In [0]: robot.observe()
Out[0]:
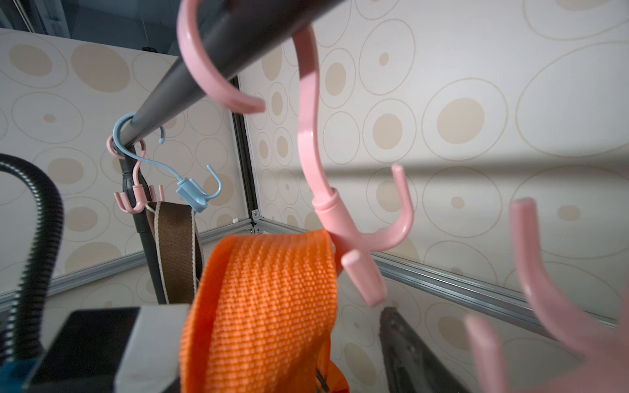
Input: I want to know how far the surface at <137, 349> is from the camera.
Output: ~0.087 m
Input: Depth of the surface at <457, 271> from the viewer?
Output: ~0.356 m
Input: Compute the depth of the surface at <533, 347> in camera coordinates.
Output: ~0.305 m
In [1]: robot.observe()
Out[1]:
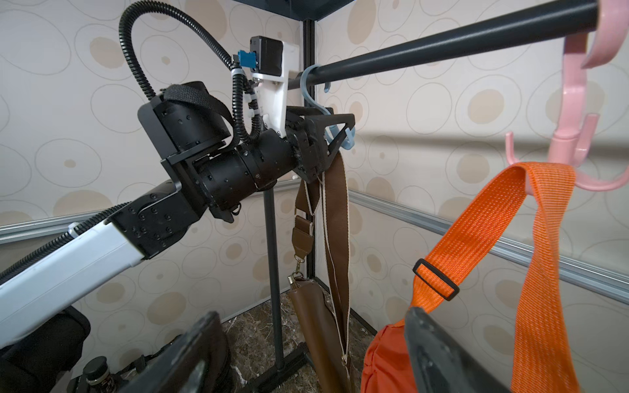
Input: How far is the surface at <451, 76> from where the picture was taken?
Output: ~0.453 m
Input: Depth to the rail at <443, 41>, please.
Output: ~0.161 m
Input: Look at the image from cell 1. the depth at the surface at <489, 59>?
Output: ~0.399 m
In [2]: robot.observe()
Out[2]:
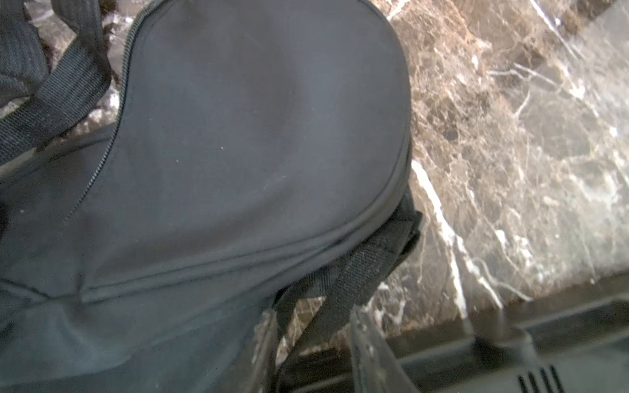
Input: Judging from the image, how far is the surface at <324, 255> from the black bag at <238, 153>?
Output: ~0.067 m
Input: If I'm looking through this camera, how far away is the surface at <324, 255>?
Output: ~0.102 m
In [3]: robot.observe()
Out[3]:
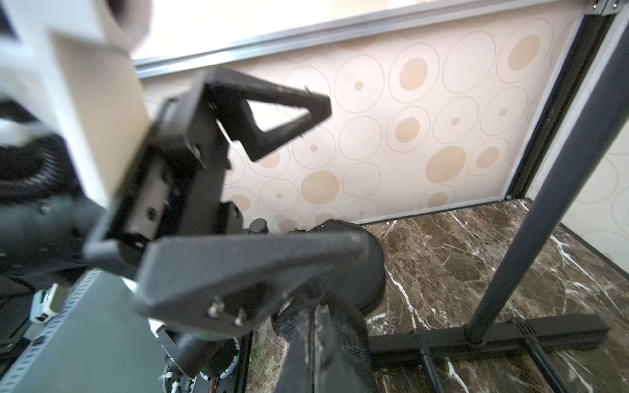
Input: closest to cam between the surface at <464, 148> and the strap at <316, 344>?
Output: the strap at <316, 344>
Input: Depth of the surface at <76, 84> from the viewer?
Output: ~0.066 m
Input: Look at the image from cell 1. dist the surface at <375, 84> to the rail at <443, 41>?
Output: ~0.479 m
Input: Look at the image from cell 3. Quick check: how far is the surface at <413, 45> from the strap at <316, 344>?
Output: ~0.500 m
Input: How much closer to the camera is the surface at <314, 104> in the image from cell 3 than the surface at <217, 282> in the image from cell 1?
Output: 0.634 m
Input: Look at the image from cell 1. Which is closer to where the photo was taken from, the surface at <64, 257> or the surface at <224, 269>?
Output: the surface at <64, 257>
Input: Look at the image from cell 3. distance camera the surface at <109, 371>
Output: ~0.413 m
